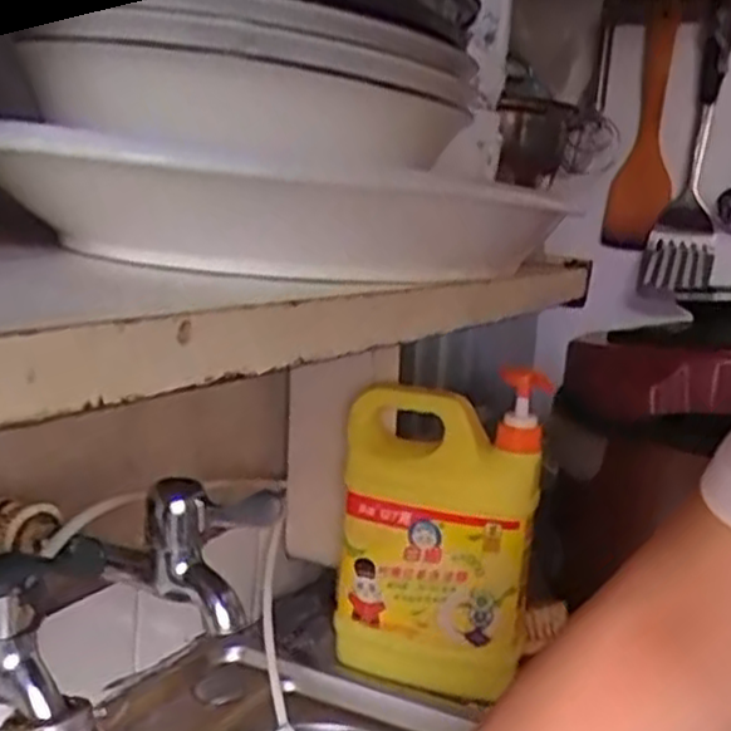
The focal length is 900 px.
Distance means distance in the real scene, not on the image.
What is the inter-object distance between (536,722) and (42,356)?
0.29 meters

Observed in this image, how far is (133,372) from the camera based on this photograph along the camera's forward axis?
19.9 cm

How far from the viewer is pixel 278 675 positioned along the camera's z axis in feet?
2.20

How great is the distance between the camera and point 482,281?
1.337ft

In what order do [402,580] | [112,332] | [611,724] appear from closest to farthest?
1. [112,332]
2. [611,724]
3. [402,580]

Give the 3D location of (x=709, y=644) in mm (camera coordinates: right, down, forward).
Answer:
(143, 116, 365)

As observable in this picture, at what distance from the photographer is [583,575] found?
770mm

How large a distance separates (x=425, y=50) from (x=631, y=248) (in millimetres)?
749

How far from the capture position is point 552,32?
96.6 cm

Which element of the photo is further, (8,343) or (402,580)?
(402,580)

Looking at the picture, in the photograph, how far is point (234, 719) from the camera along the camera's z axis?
2.074 feet

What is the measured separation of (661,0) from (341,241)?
0.81 metres

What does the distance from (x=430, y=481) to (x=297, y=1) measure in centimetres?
41.8

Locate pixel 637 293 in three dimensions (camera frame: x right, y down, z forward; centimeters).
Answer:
(30.1, -8.0, 98.5)

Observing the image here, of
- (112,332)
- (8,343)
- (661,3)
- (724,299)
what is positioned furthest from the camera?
(661,3)

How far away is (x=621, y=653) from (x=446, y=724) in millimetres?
296

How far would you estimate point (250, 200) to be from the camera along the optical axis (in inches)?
11.31

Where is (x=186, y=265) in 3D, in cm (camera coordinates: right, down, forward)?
(-6.0, -3.3, 30.7)

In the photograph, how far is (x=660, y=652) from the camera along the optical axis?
1.213 feet

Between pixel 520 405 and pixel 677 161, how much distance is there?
0.48 meters

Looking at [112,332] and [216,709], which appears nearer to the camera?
[112,332]

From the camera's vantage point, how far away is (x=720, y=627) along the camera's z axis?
0.36m

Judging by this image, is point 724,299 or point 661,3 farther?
point 661,3
